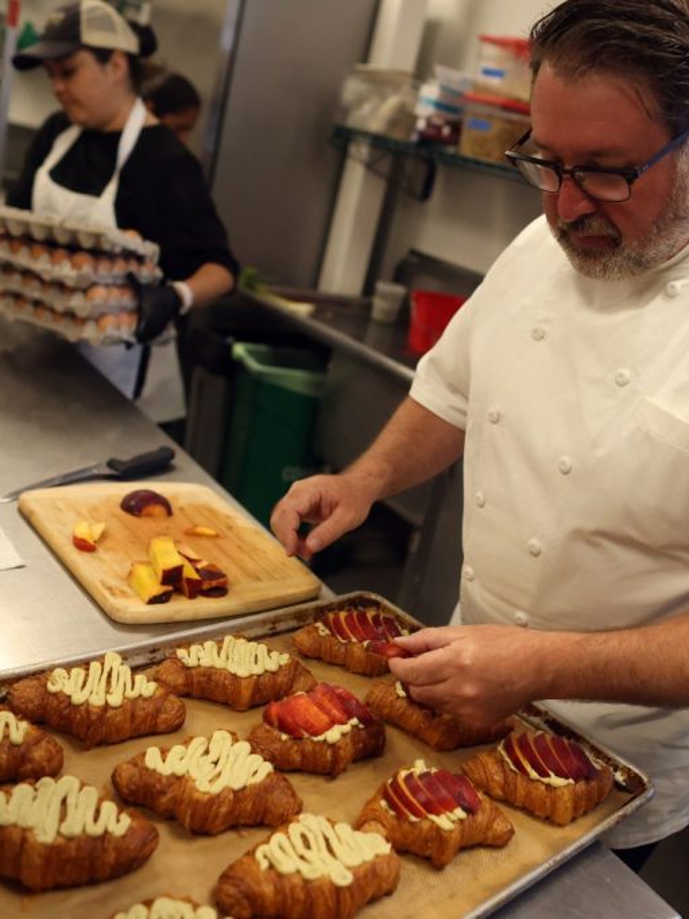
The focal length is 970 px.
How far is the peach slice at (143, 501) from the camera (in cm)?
182.3
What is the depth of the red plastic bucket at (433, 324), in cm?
352.0
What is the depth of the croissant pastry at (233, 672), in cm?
133.8
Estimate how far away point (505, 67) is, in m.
3.586
